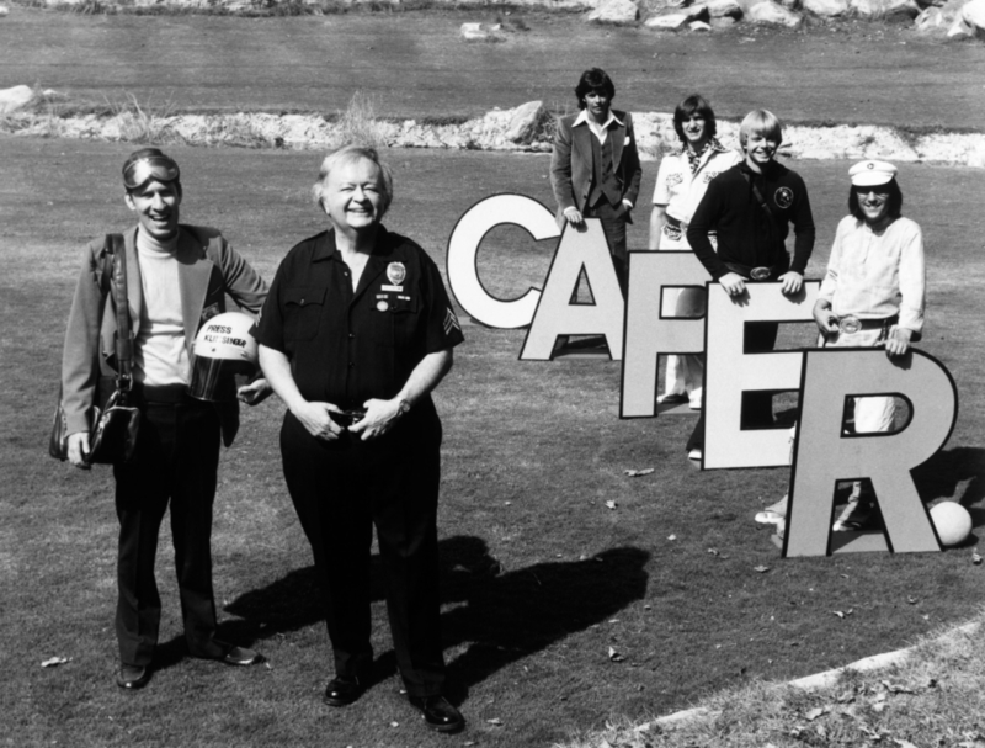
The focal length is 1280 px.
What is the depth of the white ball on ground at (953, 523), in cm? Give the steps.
Opposite edges: (941, 501), (959, 545)
True size: about 28.2 cm
Size in pixels = sqrt((959 - 941)^2 + (545 - 501)^2) = 48 px
Depth = focal length * true size / size in pixels = 1280 * 28.2 / 48 = 752.0 cm
